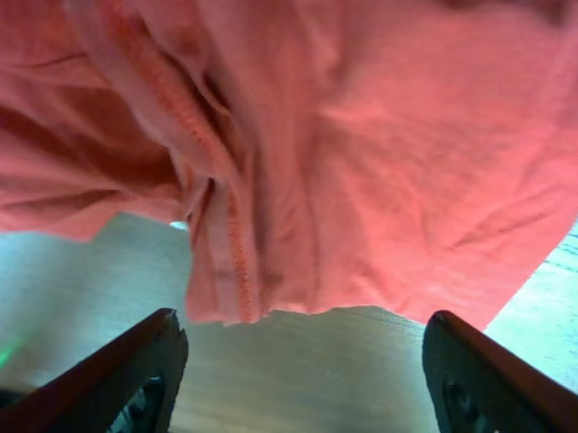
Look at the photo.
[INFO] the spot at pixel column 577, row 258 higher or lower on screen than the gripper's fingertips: higher
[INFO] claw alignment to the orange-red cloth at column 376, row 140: 2.7 cm to the right, 3.6 cm up
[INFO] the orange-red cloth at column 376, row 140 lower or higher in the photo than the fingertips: higher
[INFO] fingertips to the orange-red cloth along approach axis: 7.4 cm
